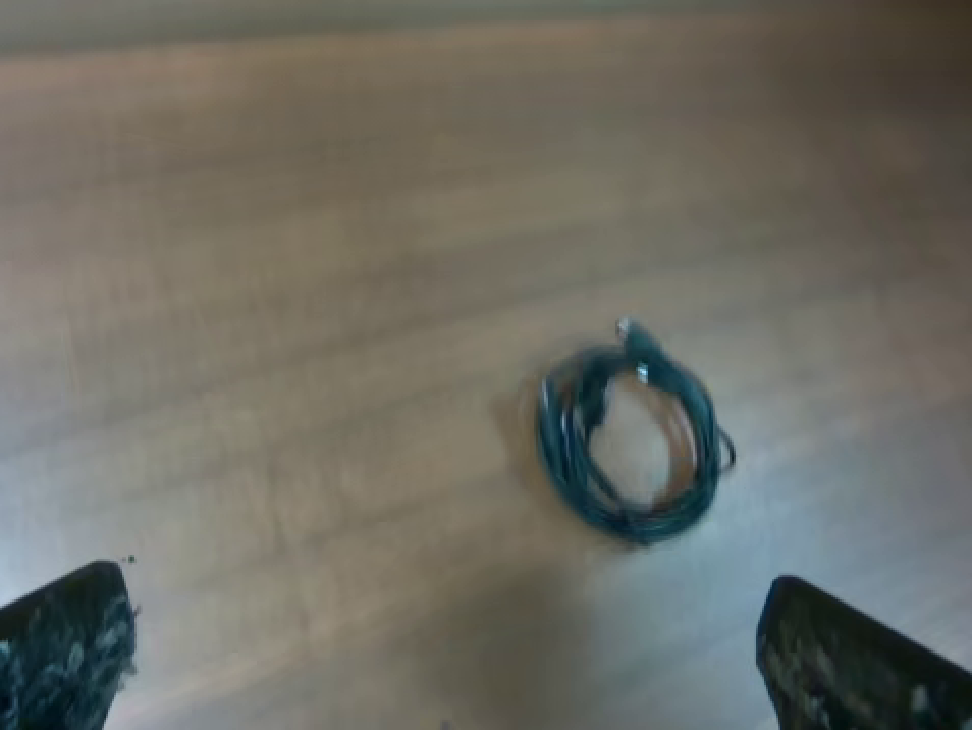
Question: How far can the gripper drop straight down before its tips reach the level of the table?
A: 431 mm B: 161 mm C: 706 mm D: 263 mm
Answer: D

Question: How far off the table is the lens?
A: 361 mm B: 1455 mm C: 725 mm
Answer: A

